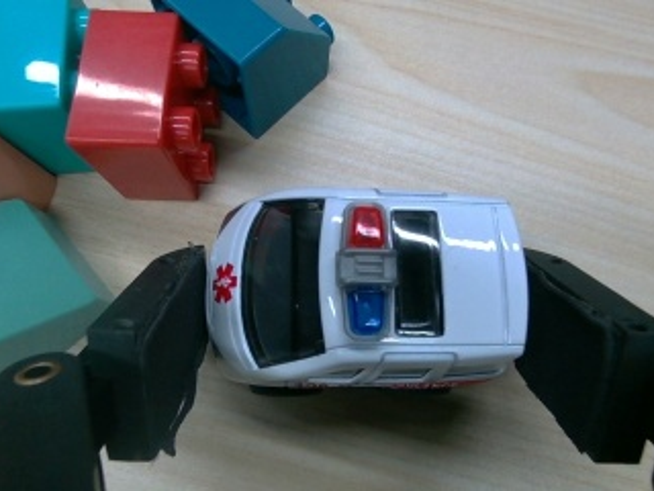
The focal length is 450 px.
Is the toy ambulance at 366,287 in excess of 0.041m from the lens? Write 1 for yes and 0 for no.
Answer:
1
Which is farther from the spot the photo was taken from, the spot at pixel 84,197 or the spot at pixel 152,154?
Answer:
the spot at pixel 84,197
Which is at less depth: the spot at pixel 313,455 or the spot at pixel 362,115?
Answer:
the spot at pixel 313,455
